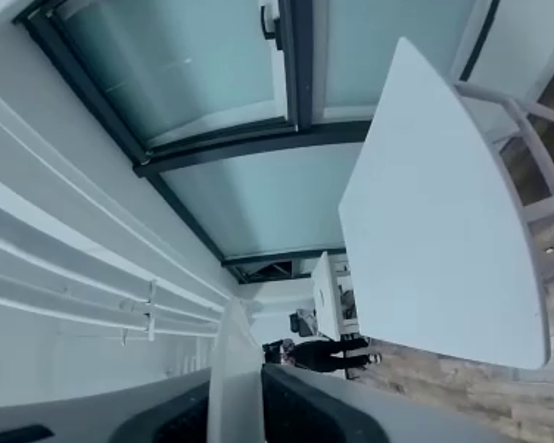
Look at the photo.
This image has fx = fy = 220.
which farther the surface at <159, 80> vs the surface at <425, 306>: the surface at <159, 80>
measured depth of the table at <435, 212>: 40 cm
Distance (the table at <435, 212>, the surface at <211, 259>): 207 cm
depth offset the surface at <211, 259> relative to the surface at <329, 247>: -41 cm
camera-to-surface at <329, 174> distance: 147 cm
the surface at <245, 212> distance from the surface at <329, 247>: 126 cm
